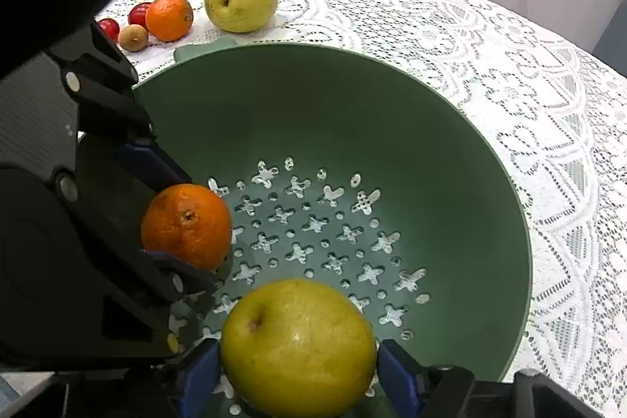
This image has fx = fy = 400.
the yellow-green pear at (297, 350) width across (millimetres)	51
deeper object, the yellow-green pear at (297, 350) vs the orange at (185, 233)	orange
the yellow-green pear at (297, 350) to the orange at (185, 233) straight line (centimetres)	7.9
